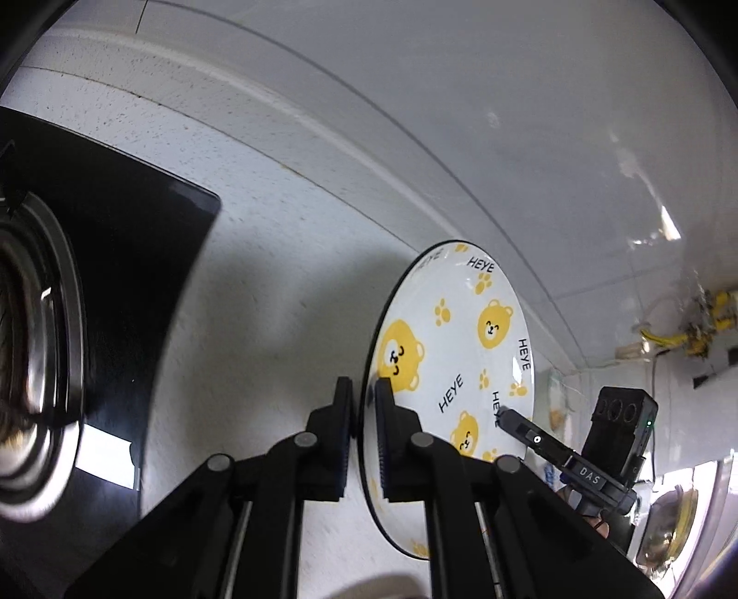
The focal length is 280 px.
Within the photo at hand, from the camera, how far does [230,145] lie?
179 millimetres

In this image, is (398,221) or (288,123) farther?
(398,221)

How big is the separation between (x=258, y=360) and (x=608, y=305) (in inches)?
19.36

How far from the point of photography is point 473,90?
0.447ft

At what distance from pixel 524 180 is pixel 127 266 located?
29.7cm

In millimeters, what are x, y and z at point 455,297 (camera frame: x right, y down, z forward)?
(56, -8, 172)

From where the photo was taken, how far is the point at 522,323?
0.659ft

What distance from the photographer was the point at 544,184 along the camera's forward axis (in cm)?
19.1

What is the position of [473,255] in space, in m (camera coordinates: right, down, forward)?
(0.067, -0.034, 0.167)

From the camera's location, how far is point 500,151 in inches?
7.00

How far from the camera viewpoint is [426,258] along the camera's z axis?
0.483ft

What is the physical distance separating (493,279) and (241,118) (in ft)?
0.733

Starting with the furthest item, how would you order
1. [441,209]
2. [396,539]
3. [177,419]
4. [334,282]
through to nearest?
[441,209]
[334,282]
[177,419]
[396,539]

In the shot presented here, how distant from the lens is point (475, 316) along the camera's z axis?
18.5cm

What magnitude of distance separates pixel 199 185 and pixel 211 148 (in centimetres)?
3.9

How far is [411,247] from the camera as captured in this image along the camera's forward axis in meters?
0.289

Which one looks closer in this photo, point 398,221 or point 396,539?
point 396,539

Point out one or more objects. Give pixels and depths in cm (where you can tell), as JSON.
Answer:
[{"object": "black cooktop", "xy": [139, 258], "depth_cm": 12.6}, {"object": "speckled white counter", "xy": [277, 295], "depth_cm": 18.5}, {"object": "plate", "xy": [461, 350], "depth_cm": 17.5}, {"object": "glossy white tiled wall", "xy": [461, 115], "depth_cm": 15.8}, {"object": "steel burner ring", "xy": [42, 346]}]
